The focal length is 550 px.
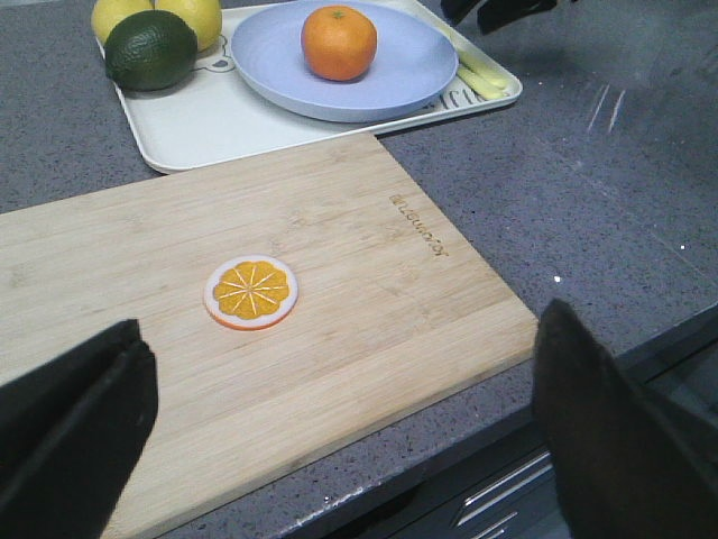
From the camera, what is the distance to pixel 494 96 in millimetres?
555

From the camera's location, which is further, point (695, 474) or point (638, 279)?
point (638, 279)

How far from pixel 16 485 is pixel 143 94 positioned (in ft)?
1.650

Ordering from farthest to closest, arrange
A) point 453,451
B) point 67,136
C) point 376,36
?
point 376,36 > point 67,136 > point 453,451

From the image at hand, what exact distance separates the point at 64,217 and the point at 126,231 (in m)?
0.044

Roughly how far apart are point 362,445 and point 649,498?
0.781 feet

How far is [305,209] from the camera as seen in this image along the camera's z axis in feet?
1.326

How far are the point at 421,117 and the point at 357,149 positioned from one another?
0.081 m

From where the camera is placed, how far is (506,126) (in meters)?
0.520

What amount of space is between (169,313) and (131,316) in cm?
2.1

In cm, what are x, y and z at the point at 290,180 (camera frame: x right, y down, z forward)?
(-5.4, -5.0, 42.6)

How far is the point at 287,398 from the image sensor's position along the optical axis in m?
0.298

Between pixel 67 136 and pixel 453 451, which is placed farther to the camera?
pixel 67 136

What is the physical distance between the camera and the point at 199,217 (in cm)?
38.7

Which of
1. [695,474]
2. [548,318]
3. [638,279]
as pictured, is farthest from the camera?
[638,279]

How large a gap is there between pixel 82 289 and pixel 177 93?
0.818 ft

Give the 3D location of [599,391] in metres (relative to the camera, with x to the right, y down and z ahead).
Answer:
(0.036, 0.022, 0.083)

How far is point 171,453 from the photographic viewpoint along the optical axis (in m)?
0.272

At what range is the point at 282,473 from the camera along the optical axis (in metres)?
0.276

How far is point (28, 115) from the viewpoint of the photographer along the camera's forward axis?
1.560 ft

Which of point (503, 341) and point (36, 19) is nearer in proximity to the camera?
point (503, 341)

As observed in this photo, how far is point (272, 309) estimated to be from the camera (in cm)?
33.4

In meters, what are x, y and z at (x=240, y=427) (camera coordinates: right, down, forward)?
(-0.061, 0.094, 0.284)
